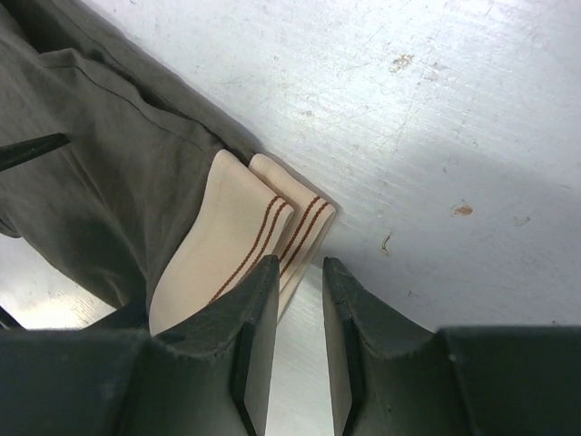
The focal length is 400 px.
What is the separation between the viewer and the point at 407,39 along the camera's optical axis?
10.4cm

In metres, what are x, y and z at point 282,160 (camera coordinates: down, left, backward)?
(-0.021, 0.003, -0.144)

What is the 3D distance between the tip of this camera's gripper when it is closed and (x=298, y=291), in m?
0.022

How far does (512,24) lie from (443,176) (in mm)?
42

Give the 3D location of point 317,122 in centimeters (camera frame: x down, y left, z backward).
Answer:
(-3.2, -0.9, -13.0)

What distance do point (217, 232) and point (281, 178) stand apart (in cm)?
4.0

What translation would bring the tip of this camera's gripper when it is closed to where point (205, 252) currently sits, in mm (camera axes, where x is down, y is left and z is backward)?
(-3, 40, -22)

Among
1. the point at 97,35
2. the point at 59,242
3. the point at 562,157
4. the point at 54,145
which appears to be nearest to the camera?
the point at 562,157

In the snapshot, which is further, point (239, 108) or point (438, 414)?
point (239, 108)

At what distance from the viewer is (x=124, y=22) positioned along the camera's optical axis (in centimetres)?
16.1

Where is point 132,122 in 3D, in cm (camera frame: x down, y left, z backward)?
(-4.1, 6.7, -17.1)

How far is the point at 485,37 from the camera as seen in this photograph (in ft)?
0.306

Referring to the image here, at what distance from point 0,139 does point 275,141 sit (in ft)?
0.621

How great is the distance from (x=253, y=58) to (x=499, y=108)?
0.079m

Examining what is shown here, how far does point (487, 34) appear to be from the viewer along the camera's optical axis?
9.3cm

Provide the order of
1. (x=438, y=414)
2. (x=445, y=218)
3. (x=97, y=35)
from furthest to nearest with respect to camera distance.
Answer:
(x=97, y=35), (x=445, y=218), (x=438, y=414)

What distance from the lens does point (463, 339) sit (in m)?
0.033

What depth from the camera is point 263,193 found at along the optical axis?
14.3 cm

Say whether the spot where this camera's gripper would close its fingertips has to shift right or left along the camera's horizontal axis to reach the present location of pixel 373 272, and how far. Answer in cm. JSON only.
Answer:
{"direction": "right", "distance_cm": 2.7}

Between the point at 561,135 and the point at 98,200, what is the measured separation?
0.668ft

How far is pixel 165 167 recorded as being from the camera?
169mm

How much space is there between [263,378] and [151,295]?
11.1cm

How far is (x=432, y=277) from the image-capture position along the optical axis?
128mm

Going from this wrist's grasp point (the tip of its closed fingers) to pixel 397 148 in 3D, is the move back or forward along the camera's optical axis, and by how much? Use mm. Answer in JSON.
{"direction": "back", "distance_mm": 32}

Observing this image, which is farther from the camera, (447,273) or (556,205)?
(447,273)

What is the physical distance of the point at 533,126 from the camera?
0.095 m
